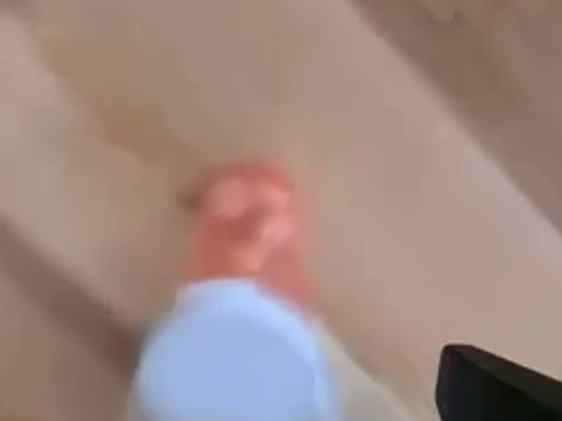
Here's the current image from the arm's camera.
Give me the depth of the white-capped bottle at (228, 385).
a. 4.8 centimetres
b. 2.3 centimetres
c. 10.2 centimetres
c.
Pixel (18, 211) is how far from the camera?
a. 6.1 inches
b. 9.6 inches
a.
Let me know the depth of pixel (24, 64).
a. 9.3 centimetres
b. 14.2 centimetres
b.
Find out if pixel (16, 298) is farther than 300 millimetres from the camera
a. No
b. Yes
a.
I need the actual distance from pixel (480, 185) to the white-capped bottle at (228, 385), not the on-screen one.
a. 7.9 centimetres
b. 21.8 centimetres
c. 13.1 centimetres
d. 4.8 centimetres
a.
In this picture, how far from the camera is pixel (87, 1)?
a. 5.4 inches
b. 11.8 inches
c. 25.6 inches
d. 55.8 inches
a.
